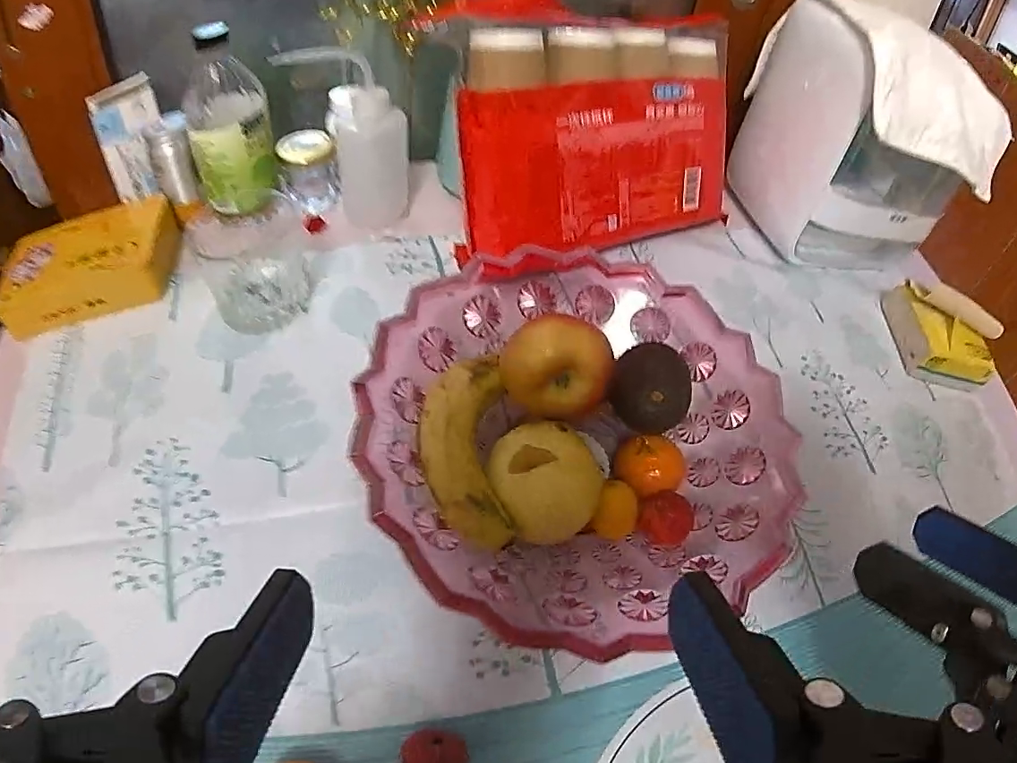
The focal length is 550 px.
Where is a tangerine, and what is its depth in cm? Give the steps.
Pixel: (649, 467)
Edge pixels: (625, 442), (676, 488)
Span in pixels = √((676 - 625)² + (488 - 442)²) = 69 px
True span ≈ 4.4 cm
Depth = focal length × true span / span in pixels = 550 × 4.4 / 69 = 35.1 cm
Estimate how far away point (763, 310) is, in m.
0.47
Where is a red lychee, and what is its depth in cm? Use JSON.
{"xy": [434, 756], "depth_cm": 24.7}
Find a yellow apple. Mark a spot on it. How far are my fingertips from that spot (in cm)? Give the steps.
Where the fingertips would meet: at (482, 578), depth ≈ 13.1 cm
Yellow apple: at (546, 483), depth ≈ 29.6 cm
Ahead = object depth - fingertip depth = 29.6 - 13.1 = 16.5 cm
Right of the fingertips ≈ 3.4 cm
Down from the fingertips ≈ -0.9 cm
Distance = √(ahead² + right² + down²) = √(16.5² + 3.4² + (-0.9)²) = 16.9 cm
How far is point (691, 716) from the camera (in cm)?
29.1
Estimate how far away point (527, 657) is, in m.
0.31
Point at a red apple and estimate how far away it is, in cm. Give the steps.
Pixel: (557, 366)
Edge pixels: (498, 367), (613, 367)
Span in pixels = 613 - 498 = 115 px
True span ≈ 6.6 cm
Depth = focal length × true span / span in pixels = 550 × 6.6 / 115 = 31.6 cm
